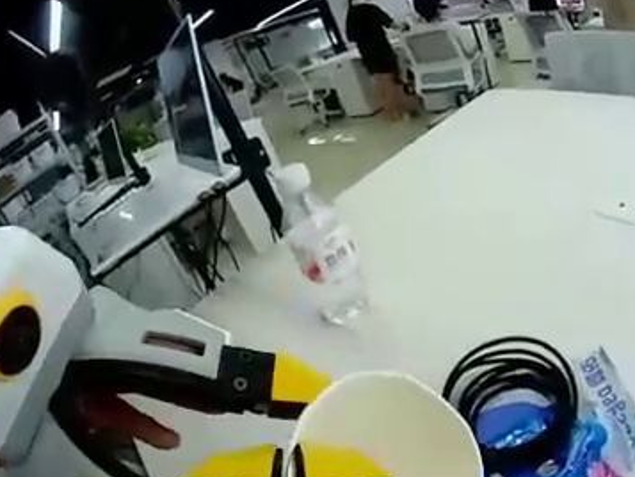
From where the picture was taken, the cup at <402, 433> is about 4.5 in away.
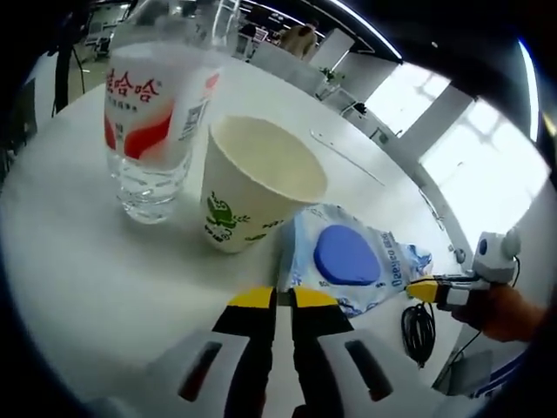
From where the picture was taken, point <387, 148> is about 112.8 in away.
